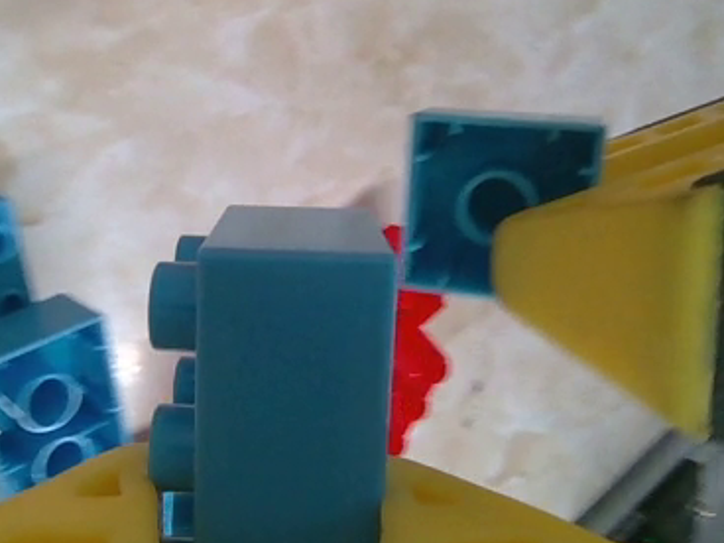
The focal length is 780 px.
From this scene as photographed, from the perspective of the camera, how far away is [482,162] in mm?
133

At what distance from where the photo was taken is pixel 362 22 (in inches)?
10.23

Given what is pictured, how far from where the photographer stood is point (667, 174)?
12.0 cm

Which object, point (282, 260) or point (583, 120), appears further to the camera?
point (583, 120)

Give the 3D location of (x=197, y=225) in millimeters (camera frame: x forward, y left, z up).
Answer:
(230, 50, 14)

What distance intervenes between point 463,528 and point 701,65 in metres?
0.452

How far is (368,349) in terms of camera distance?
0.075 meters

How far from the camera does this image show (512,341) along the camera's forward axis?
378 millimetres

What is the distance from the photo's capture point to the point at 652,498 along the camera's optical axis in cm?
54.2

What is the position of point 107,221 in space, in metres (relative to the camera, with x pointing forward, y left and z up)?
(0.207, 0.070, 0.014)

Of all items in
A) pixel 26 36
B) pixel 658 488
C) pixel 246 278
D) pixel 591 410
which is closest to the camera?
pixel 246 278

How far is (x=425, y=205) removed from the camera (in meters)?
0.136

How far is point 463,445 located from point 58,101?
0.249m

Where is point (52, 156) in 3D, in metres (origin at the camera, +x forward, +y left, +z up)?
(0.190, 0.080, 0.030)

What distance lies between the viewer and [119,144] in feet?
0.668

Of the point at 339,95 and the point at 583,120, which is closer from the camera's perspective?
the point at 583,120

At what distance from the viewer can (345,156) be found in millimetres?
269

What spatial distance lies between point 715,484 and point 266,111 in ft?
1.861

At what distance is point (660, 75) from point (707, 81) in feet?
0.209

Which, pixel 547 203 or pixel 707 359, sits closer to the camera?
pixel 707 359

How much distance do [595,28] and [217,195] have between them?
0.225m

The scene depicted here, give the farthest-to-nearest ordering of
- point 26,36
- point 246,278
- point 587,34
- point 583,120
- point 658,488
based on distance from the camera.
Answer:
point 658,488
point 587,34
point 26,36
point 583,120
point 246,278

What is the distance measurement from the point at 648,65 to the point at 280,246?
1.281ft
